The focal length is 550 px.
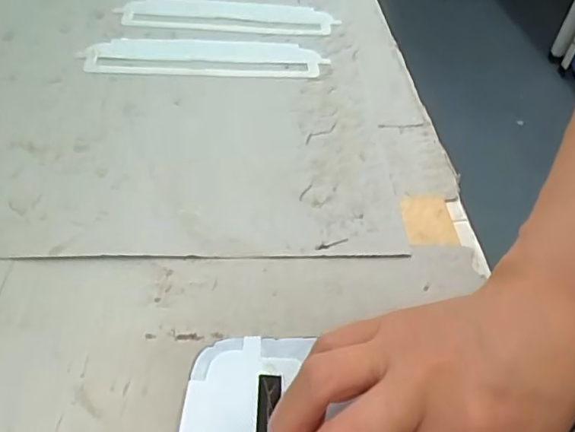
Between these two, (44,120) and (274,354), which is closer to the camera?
(274,354)

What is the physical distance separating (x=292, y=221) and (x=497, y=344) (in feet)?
0.451

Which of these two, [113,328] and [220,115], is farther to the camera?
[220,115]

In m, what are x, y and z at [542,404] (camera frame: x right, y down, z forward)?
(0.092, 0.068, 0.199)

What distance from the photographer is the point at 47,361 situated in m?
0.252

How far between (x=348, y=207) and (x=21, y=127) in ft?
0.716

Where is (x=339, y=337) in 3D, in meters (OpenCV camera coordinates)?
(0.021, 0.050, 0.228)

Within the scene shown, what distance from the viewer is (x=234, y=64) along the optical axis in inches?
16.81

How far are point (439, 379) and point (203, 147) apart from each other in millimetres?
217

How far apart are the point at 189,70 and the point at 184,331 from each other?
8.89 inches

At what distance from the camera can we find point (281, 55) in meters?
0.440

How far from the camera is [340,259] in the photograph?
0.300m

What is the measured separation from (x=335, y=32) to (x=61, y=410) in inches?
14.13

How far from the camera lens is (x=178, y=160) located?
347mm

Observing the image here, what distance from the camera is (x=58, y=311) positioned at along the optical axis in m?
0.271

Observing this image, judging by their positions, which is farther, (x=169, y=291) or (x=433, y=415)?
(x=169, y=291)

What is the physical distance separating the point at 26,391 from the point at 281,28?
34.2 centimetres

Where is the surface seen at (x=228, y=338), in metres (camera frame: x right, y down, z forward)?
(-0.028, 0.059, 0.265)

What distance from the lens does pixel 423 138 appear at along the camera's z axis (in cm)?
37.8

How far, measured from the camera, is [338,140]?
0.369 m

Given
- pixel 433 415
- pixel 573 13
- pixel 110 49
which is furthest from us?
pixel 573 13

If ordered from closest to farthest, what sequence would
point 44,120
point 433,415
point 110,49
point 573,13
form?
point 433,415 → point 44,120 → point 110,49 → point 573,13

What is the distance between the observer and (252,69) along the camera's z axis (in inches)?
16.75
